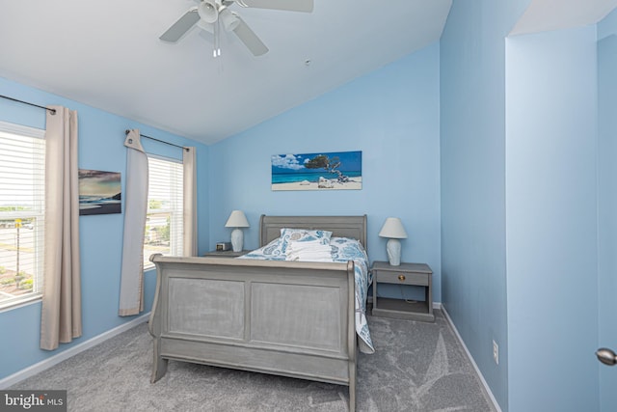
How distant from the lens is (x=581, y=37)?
149 centimetres

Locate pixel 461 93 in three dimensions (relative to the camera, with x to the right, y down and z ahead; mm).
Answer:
(1417, -1046, 2547)

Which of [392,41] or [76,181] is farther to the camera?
[392,41]

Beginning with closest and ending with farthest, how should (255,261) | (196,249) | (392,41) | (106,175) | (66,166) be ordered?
(255,261) < (66,166) < (106,175) < (392,41) < (196,249)

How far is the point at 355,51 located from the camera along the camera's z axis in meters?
3.22

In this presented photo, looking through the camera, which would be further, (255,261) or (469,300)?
(469,300)

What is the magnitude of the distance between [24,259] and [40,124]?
108cm

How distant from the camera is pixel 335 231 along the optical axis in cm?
381

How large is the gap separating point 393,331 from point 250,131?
133 inches

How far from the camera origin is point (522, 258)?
60.0 inches

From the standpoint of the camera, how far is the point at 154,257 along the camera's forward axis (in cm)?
206

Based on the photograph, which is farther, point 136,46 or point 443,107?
point 443,107

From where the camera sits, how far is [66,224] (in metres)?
2.29

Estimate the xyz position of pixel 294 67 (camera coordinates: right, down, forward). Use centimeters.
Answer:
(-16, -159, 314)

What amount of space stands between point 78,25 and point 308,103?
2.72m

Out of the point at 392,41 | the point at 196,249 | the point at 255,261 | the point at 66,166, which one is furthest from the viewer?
the point at 196,249

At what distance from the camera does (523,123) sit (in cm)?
151

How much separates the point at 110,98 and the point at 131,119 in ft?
1.45

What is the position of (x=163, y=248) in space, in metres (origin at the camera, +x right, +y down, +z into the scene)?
(-1.89, 0.55, 3.58)

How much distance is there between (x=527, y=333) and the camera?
1.52 m

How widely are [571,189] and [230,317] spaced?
2.24 meters

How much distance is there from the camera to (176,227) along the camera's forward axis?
379 centimetres

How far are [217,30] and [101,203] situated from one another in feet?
6.58
